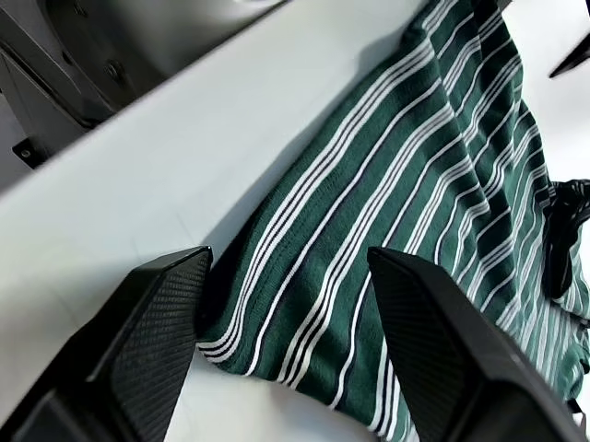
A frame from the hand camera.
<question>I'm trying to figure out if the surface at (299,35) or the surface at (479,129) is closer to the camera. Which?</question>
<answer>The surface at (299,35).</answer>
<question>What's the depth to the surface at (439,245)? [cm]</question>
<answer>About 17.6 cm.</answer>
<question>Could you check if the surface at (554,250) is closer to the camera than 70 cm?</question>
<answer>Yes.</answer>
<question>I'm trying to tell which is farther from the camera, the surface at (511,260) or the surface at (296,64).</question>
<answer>The surface at (511,260).</answer>
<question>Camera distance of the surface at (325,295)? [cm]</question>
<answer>About 11.8 cm.</answer>
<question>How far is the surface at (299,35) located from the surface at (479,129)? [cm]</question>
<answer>About 16.2 cm.</answer>
